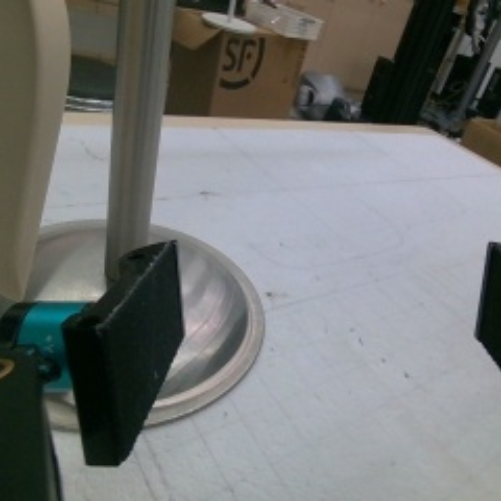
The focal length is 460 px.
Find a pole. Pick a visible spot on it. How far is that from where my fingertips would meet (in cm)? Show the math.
Where the fingertips would meet: at (327, 280), depth ≈ 11.4 cm
Pole: at (132, 134), depth ≈ 17.3 cm
Ahead = object depth - fingertip depth = 17.3 - 11.4 = 5.9 cm
Right of the fingertips ≈ -6.9 cm
Down from the fingertips ≈ -5.2 cm
Distance = √(ahead² + right² + down²) = √(5.9² + (-6.9)² + (-5.2)²) = 10.5 cm
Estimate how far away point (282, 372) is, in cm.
22.4
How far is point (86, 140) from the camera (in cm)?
37.3
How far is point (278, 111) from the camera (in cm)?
202.4
